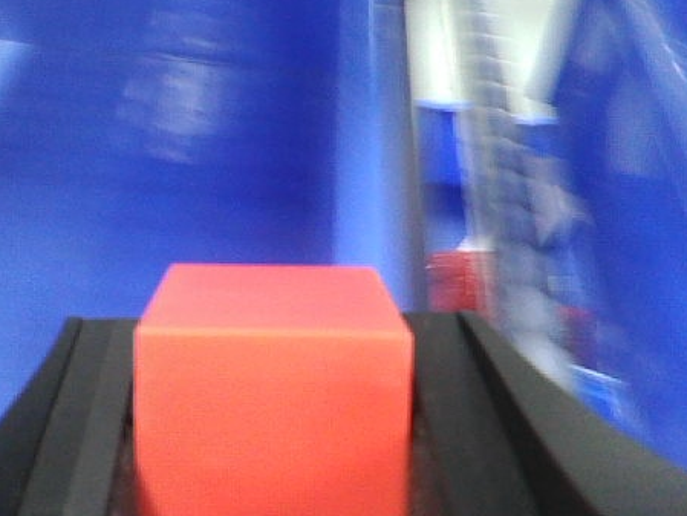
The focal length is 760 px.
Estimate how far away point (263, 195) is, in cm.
53.2
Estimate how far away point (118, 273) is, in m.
0.48
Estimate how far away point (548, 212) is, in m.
0.55
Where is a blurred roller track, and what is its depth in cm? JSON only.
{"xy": [496, 170], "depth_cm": 57.7}
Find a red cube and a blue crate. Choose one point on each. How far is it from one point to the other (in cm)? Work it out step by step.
Red cube: pixel (274, 432), depth ≈ 9.1 cm
Blue crate: pixel (84, 170), depth ≈ 54.4 cm
Offset in the image plane ≈ 13.3 cm
Depth offset = 54.4 − 9.1 = 45.3 cm
Distance = √(offset in the image plane² + depth offset²) = √(13.3² + 45.3²) = 47.2 cm
